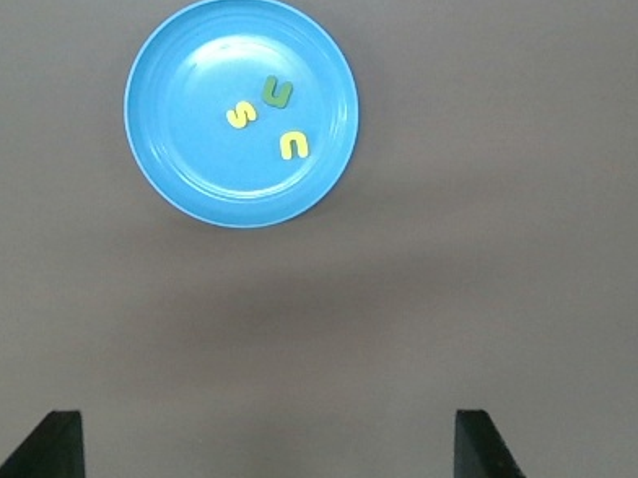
> Not the pixel distance, the real one: how far is pixel (121, 267) from pixel (635, 160), in cm?
Approximately 48.2 centimeters.
> which of pixel (572, 420) and pixel (257, 140) does the camera see from farther away
Looks like pixel (572, 420).
> Depth reading at pixel (139, 114), in cm?
Approximately 52.6 centimeters.
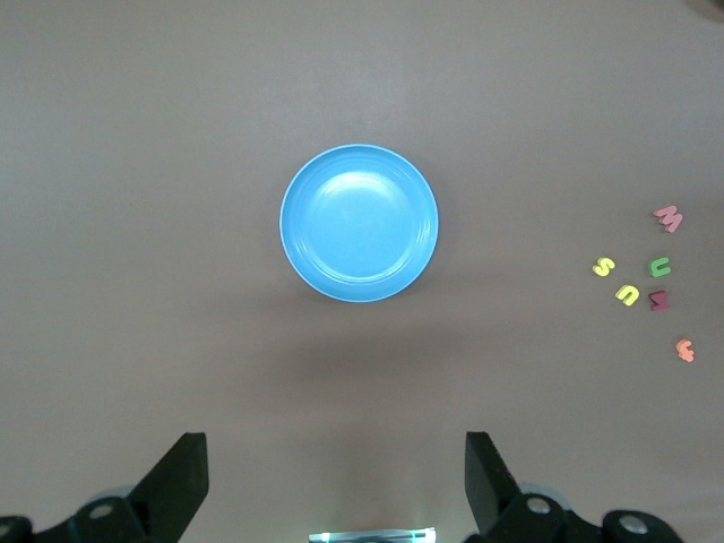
> Not the pixel distance, the real one: how far is pixel (440, 517) from pixel (294, 25), in cm?
Approximately 71.0 centimeters.
> which of pixel (209, 98) and pixel (36, 434) does the camera see from farther away
Looks like pixel (36, 434).
> Depth reading at pixel (688, 224), in cm?
Approximately 57.1 centimeters.
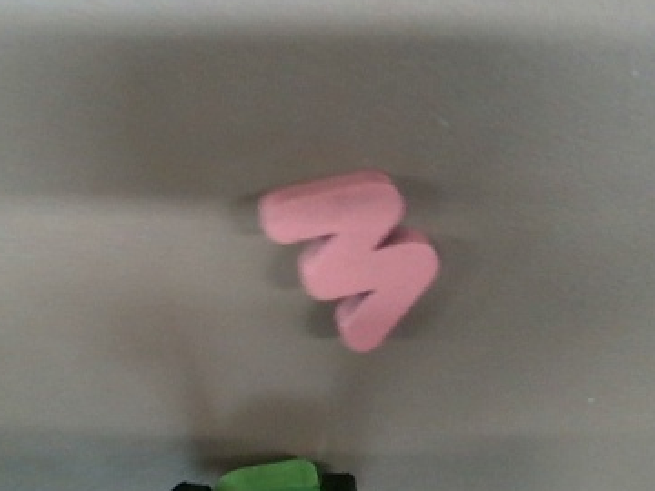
> Not the pixel distance, the real one: how far is pixel (246, 370) from pixel (590, 108), in cm?
Approximately 8.5 centimeters.
> which of pixel (246, 370) and pixel (139, 11) does the camera see from farther away
Looks like pixel (246, 370).
> Depth reading at pixel (55, 168), in cm?
Approximately 12.6 centimeters.
